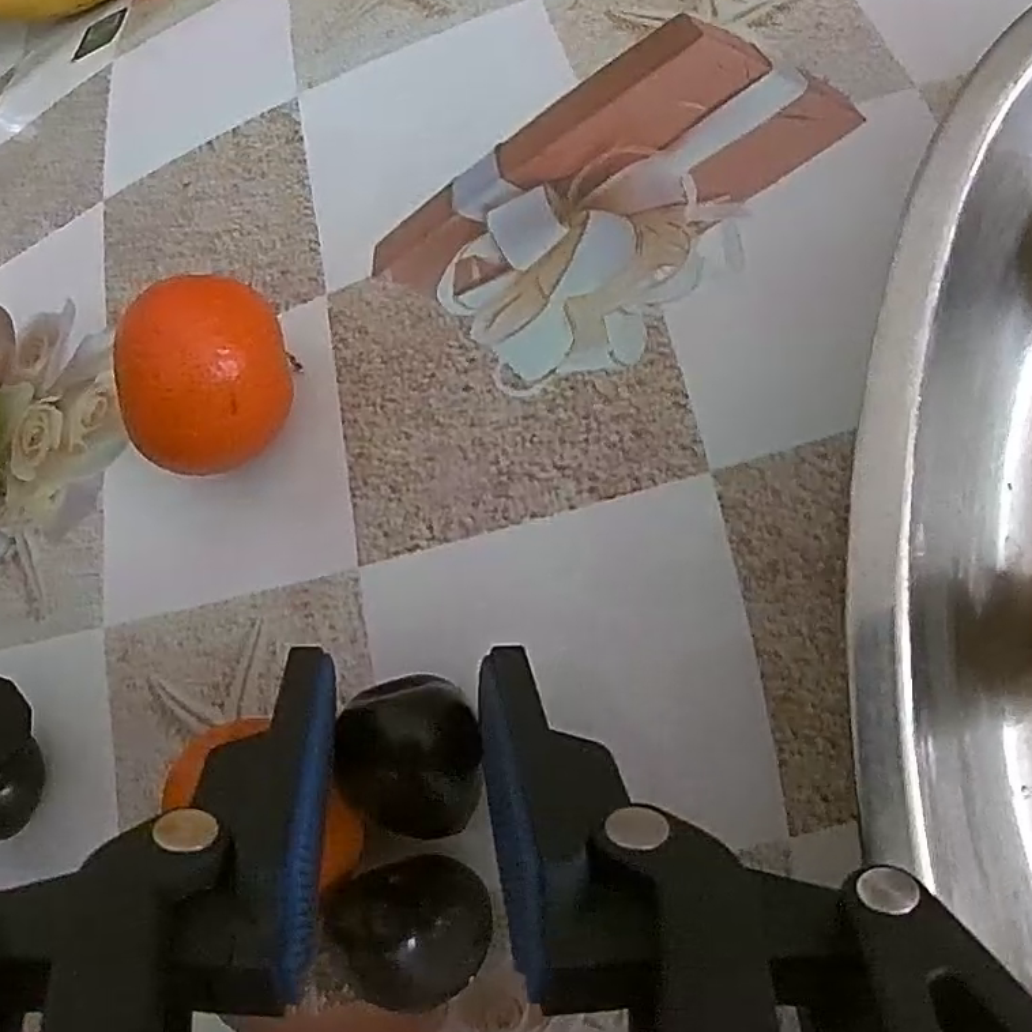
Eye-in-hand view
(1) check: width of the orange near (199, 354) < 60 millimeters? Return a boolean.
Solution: True
